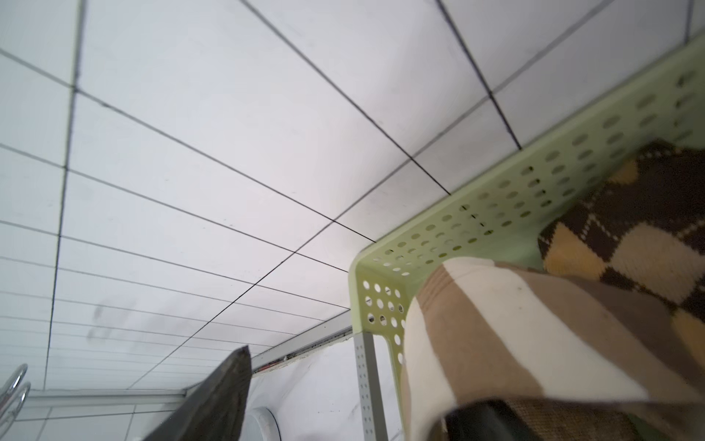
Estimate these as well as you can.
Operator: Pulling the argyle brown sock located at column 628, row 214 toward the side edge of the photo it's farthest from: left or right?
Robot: Left.
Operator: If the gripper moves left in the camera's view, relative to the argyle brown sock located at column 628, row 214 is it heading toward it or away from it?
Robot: Away from it.
